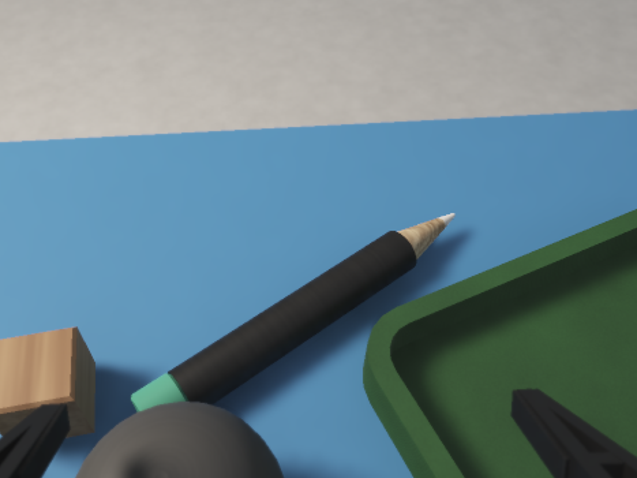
> Kindly provide the distance between the marker at column 291, row 320 and the block at column 42, row 378. Use millimeters. Number only.
81
> Kindly provide the distance between the tray at column 566, row 340 and the spot at pixel column 195, row 250. Use millimeters. Number only.
144
> Kindly provide the distance between the spot at pixel column 336, row 268 and the spot at pixel column 400, row 99. Use millimeters. Number only.
1645
> Kindly provide the distance between the spot at pixel column 310, row 419 and the spot at pixel column 461, row 211. Use millimeters. Number only.
115
> Kindly provide the distance between the spot at pixel column 242, row 369 and the spot at pixel column 338, row 45. Use millimeters. Number only.
1900
